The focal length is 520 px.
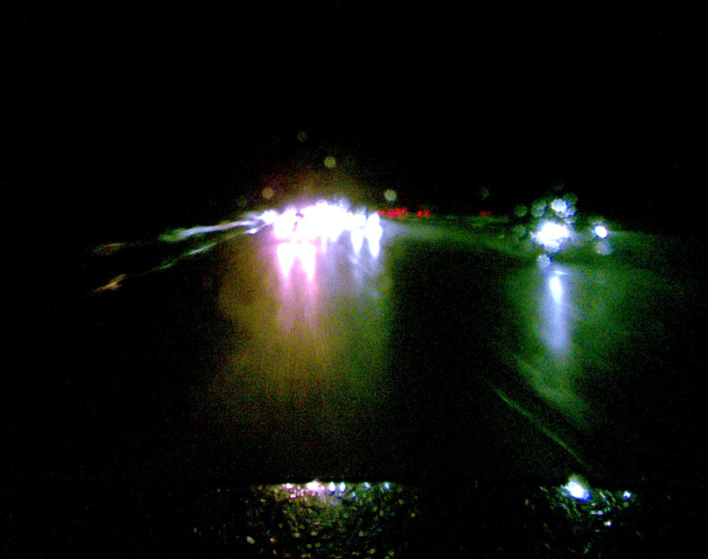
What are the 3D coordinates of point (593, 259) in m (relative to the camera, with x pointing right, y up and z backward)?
(6.70, 0.59, -15.62)

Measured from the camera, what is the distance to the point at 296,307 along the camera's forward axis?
30.0ft

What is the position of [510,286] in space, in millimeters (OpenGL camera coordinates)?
(3106, -123, -11025)

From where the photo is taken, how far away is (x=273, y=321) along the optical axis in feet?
26.1

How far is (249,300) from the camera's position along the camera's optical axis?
985 cm

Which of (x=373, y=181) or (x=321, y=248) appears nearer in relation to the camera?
(x=373, y=181)

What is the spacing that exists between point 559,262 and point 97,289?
12130 millimetres

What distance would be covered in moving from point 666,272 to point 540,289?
3.92 m

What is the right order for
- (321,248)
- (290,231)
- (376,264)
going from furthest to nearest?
(290,231), (321,248), (376,264)

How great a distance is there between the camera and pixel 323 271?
558 inches

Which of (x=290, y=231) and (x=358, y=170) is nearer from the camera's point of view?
(x=358, y=170)

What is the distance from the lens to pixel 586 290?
10.5 meters

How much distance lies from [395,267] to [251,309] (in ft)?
21.7

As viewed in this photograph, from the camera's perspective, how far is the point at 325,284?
11.8 meters

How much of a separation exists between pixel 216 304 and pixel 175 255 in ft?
36.7

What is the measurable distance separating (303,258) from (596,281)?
9.05 metres

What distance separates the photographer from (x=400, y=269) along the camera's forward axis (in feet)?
46.5

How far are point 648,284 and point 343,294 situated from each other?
5995 mm

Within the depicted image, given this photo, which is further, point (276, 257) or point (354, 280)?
point (276, 257)

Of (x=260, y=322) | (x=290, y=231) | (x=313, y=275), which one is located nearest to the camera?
(x=260, y=322)

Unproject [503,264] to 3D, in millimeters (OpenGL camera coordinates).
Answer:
(4038, 429, -14864)

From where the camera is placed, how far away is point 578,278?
11.9 metres

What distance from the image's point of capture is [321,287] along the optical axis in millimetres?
11275
